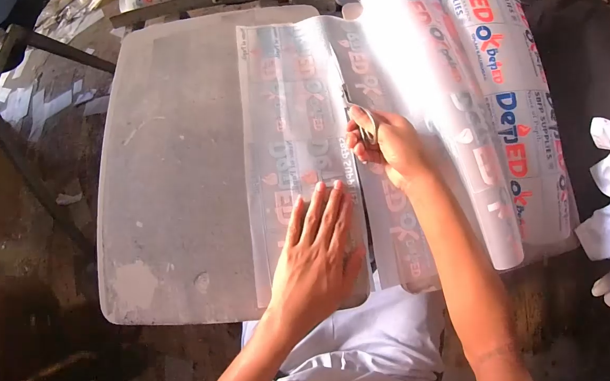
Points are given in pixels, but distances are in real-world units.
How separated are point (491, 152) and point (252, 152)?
0.334 meters

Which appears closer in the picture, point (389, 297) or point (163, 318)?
point (163, 318)

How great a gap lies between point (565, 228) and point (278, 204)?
0.450 m

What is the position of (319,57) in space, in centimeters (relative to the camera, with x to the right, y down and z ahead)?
(2.5, -22.7, 52.3)

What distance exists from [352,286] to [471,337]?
179 millimetres

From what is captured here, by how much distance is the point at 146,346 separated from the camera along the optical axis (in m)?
1.074

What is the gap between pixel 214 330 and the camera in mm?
1126

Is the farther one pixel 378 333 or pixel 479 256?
pixel 378 333

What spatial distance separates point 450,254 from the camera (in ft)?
1.227

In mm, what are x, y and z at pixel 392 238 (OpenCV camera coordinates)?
(124, 68, 447)

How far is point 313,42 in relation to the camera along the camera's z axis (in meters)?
0.531

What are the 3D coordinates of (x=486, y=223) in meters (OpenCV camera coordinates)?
(0.223, 0.041, 0.355)

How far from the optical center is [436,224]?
0.381 metres

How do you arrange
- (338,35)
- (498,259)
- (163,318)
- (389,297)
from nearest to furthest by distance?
(498,259) → (163,318) → (338,35) → (389,297)

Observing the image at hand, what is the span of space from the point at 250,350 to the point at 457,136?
1.242ft

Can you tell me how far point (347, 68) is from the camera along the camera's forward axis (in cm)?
51.9

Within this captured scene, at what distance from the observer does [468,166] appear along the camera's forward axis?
14.44 inches

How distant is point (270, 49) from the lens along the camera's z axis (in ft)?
1.738

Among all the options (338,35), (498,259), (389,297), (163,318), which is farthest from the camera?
(389,297)

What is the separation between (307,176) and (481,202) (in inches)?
9.59

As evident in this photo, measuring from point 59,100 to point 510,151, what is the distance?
74.99 inches

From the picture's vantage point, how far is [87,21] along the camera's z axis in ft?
4.935

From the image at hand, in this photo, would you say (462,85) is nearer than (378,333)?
Yes
